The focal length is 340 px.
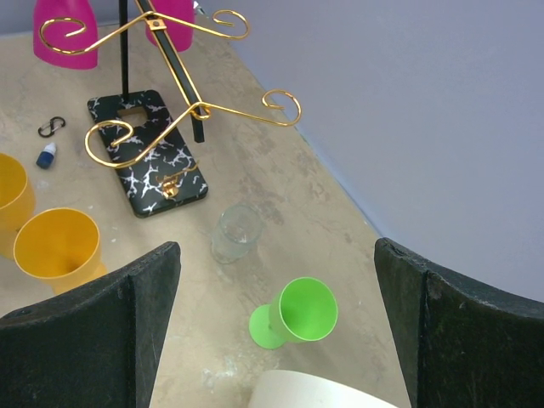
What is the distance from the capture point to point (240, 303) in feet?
1.899

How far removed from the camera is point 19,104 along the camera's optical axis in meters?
0.600

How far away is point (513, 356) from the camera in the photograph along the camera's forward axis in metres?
0.062

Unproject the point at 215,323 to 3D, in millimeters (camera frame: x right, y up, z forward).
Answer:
(-103, -190, 550)

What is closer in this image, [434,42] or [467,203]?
[434,42]

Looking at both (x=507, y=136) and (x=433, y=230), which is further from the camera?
(x=433, y=230)

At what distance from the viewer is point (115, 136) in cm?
61.6

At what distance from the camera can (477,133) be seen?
539mm

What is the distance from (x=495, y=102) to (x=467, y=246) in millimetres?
268

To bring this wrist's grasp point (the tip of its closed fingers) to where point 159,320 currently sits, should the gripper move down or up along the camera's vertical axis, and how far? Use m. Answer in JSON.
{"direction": "down", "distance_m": 0.026}

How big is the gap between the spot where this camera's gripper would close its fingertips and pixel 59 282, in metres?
0.338

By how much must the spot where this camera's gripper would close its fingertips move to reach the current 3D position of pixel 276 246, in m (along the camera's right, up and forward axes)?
(-0.001, -0.059, 0.501)

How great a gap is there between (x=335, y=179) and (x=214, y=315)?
1.356 ft

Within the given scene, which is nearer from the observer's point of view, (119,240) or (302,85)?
(119,240)

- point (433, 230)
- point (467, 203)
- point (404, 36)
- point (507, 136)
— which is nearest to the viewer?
point (507, 136)

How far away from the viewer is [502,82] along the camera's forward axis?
485mm

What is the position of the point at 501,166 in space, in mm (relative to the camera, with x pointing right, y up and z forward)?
(361, 68, 531)

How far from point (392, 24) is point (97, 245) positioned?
57.0 cm

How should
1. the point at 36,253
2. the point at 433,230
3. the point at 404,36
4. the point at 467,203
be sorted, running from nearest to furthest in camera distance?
the point at 36,253 < the point at 404,36 < the point at 467,203 < the point at 433,230

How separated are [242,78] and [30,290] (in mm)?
626

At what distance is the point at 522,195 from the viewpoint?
52.8 cm

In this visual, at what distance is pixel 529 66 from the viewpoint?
45.6 centimetres

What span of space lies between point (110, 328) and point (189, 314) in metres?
0.485

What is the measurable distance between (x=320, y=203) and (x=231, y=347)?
0.349 meters

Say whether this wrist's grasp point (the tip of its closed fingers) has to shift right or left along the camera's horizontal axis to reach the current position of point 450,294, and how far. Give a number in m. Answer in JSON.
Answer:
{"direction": "right", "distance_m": 0.045}

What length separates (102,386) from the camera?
0.275 feet

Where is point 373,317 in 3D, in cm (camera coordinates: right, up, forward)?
(18.9, -21.5, 65.5)
